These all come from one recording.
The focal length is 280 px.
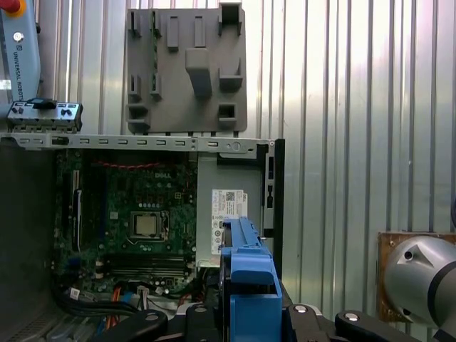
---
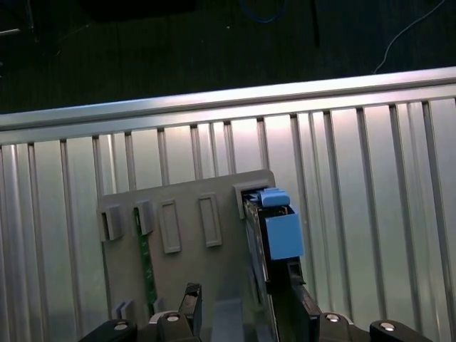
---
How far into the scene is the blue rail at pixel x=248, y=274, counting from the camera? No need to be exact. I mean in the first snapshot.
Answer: The depth of the blue rail at pixel x=248, y=274 is 11 cm.
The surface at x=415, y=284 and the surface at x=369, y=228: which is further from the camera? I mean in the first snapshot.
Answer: For the surface at x=415, y=284 versus the surface at x=369, y=228, the deeper object is the surface at x=369, y=228.
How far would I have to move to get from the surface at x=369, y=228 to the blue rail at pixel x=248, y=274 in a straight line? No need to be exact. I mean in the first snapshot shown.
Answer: The distance separating the surface at x=369, y=228 and the blue rail at pixel x=248, y=274 is roughly 47 cm.
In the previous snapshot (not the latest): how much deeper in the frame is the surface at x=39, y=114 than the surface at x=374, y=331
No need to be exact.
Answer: Subtracting the depth of the surface at x=374, y=331 from that of the surface at x=39, y=114 gives 26 cm.
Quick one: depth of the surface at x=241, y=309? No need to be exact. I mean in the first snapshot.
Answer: The surface at x=241, y=309 is at a depth of 11 cm.
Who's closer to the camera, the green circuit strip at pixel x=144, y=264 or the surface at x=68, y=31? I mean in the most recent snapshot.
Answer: Of the green circuit strip at pixel x=144, y=264 and the surface at x=68, y=31, nearest the camera position is the green circuit strip at pixel x=144, y=264.
